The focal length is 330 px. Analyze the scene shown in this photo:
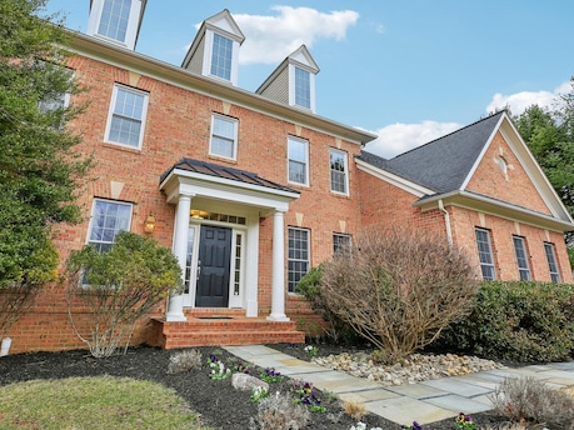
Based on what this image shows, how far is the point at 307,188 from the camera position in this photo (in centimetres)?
1008

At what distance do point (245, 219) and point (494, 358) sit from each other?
595 cm

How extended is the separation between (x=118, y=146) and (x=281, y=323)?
5425 millimetres

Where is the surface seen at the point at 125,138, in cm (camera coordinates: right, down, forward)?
(-384, -183, 736)

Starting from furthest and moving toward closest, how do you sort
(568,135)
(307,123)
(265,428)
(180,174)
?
(568,135) > (307,123) > (180,174) > (265,428)

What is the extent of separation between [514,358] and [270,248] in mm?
5408

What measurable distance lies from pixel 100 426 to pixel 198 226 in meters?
5.55

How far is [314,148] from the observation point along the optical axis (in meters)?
10.7

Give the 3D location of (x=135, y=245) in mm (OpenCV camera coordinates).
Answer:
(-2672, 530, 5545)

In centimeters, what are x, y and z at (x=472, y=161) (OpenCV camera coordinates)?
(553, -164, 1041)

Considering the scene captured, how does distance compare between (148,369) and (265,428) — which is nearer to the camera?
(265,428)

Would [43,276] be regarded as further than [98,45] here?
No

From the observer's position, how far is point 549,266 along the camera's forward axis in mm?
12560

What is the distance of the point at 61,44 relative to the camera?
223 inches

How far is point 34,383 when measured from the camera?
377cm

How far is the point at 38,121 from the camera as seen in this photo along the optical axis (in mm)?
4397

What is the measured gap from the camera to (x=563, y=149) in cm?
1878

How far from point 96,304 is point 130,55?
225 inches

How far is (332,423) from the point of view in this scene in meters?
2.91

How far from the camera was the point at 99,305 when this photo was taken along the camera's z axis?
5207mm

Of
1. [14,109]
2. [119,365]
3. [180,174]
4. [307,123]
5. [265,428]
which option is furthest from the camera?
[307,123]

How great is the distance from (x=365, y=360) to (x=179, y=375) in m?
3.08
